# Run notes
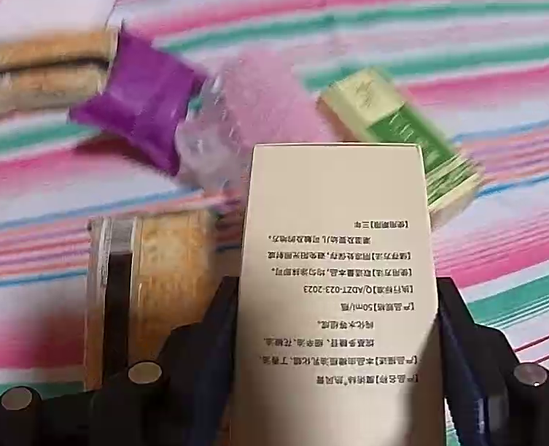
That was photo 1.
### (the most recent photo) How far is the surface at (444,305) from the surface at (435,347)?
1.1 cm

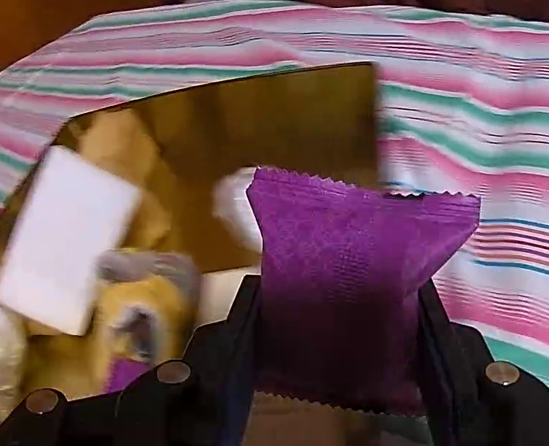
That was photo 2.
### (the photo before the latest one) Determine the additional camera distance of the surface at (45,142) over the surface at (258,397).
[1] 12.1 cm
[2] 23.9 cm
[1] 12.1 cm

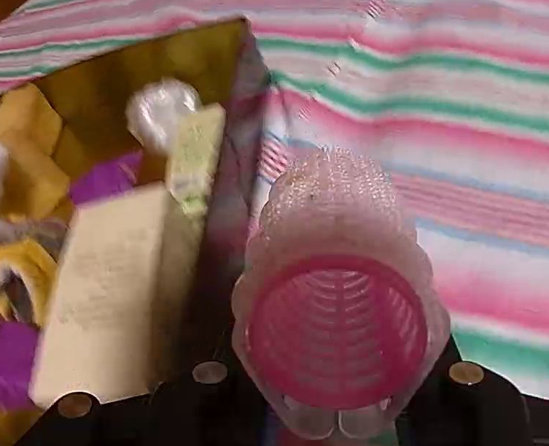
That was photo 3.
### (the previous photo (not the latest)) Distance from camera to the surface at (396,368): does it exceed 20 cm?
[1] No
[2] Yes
[1] No

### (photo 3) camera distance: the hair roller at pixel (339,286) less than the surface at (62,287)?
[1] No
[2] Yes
[2] Yes

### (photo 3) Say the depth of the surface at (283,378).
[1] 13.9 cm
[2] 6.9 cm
[2] 6.9 cm

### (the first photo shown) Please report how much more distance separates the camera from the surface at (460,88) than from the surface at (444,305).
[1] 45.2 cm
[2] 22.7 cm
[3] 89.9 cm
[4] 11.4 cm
[4] 11.4 cm

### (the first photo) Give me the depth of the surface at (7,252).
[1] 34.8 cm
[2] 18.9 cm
[2] 18.9 cm

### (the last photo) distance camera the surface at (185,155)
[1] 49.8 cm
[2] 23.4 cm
[2] 23.4 cm

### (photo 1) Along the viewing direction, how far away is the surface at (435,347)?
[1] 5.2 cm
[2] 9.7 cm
[2] 9.7 cm

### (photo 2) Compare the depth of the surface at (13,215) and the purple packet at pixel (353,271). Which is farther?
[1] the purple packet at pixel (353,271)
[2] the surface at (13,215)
[2] the surface at (13,215)

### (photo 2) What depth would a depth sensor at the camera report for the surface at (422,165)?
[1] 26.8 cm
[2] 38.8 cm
[1] 26.8 cm

